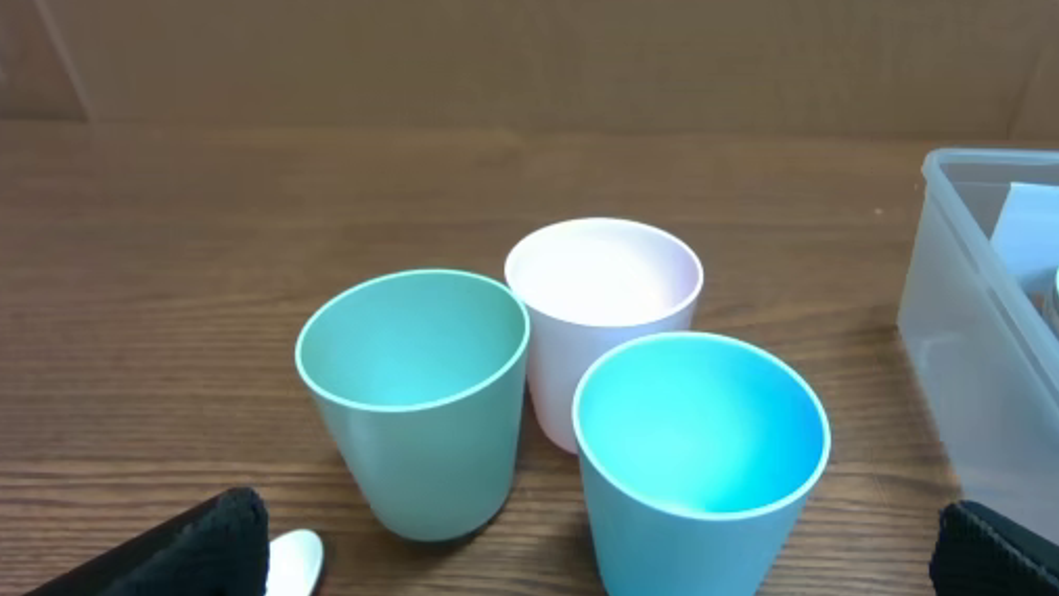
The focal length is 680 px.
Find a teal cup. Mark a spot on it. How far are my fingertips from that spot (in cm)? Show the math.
Where the fingertips would meet: at (600, 525), depth ≈ 9.5 cm
Teal cup: at (411, 346), depth ≈ 27.4 cm
Forward = object depth - fingertip depth = 27.4 - 9.5 = 17.9 cm
Right of the fingertips ≈ -7.8 cm
Down from the fingertips ≈ -0.9 cm
Total distance = √(forward² + right² + down²) = √(17.9² + (-7.8)² + (-0.9)²) = 19.5 cm
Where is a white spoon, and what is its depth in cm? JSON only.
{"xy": [296, 551], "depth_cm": 24.9}
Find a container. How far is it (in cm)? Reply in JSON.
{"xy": [1026, 208], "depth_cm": 33.2}
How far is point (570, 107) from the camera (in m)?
0.576
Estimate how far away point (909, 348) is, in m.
0.355
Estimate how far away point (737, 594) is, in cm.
21.5
